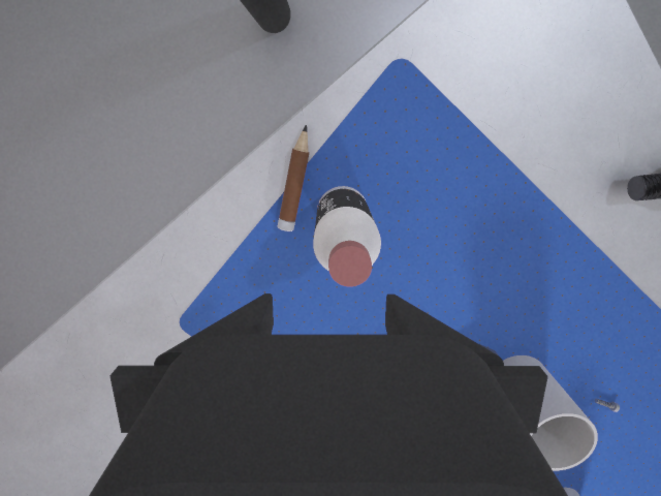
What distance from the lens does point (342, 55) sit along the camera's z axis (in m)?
1.072

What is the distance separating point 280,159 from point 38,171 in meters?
1.078

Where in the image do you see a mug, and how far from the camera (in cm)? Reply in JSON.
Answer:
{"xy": [562, 432], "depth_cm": 45.4}

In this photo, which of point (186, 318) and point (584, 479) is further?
point (584, 479)

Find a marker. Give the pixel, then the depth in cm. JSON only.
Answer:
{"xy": [294, 183], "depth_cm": 41.3}

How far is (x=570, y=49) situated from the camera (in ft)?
1.288

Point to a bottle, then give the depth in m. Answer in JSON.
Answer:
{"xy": [346, 236], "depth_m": 0.300}

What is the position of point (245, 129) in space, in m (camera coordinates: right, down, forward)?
(-0.235, -0.326, 1.130)

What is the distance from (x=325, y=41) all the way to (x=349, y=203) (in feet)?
2.842

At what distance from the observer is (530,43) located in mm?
391

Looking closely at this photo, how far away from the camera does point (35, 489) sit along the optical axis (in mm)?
562

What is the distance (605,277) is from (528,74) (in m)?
0.244

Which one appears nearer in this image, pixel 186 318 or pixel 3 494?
pixel 186 318

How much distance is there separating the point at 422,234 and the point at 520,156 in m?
0.126

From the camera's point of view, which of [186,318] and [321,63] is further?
[321,63]

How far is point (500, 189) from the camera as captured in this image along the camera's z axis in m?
0.434

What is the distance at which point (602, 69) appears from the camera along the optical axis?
1.308 ft

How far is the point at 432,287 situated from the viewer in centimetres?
46.9

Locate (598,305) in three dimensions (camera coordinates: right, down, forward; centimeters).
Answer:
(31.2, 6.7, 47.7)

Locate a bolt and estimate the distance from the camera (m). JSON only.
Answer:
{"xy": [611, 405], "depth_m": 0.512}

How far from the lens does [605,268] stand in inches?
18.20
